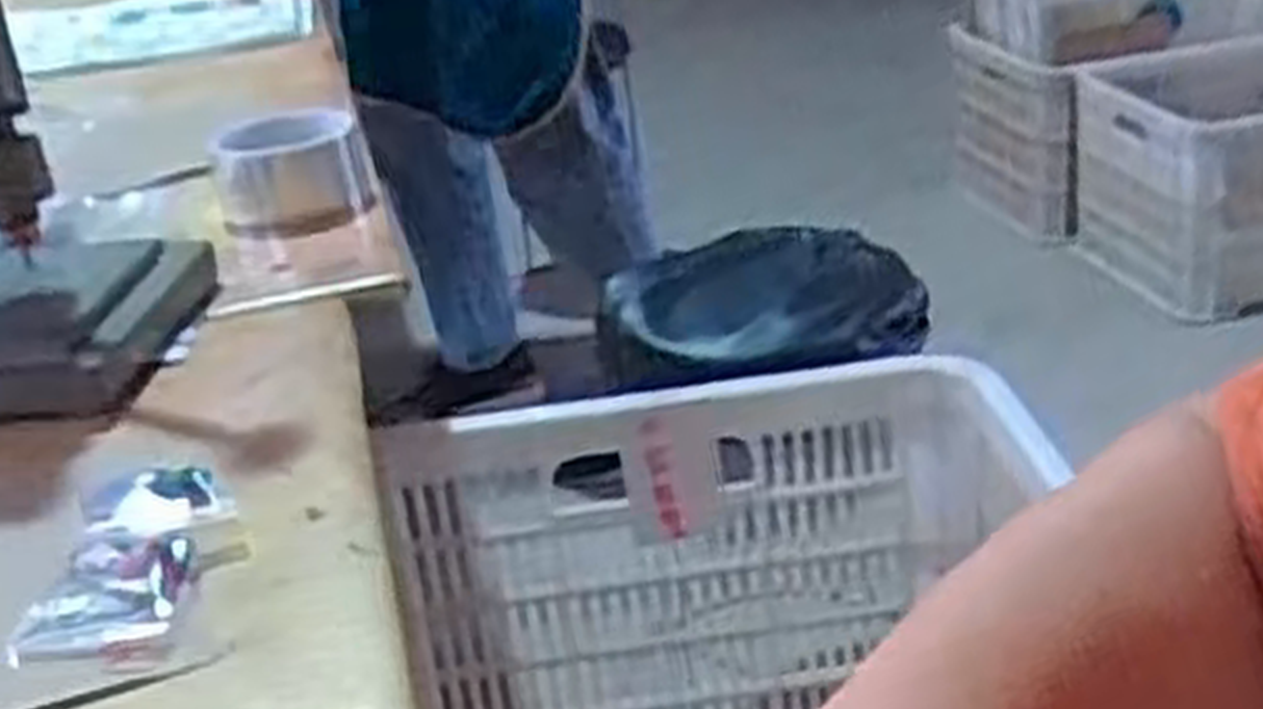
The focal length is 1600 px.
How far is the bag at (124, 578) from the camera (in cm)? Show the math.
Opposite edges: (192, 464), (54, 662)
Physical size ≈ 9.5 cm
Size in pixels = √((192 − 54)² + (662 − 464)²) = 241 px
Depth = focal length × physical size ÷ size in pixels = 1600 × 9.5 ÷ 241 = 63.1 cm
